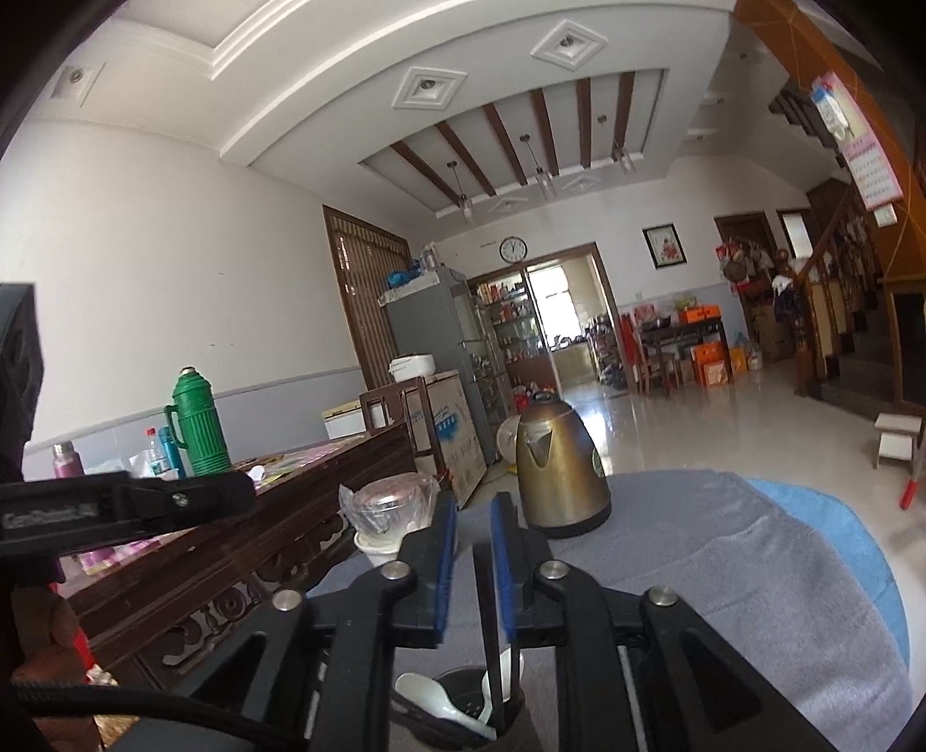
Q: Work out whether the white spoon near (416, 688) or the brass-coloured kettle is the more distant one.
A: The brass-coloured kettle
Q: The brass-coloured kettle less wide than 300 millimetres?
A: Yep
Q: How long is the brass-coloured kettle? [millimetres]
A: 239 millimetres
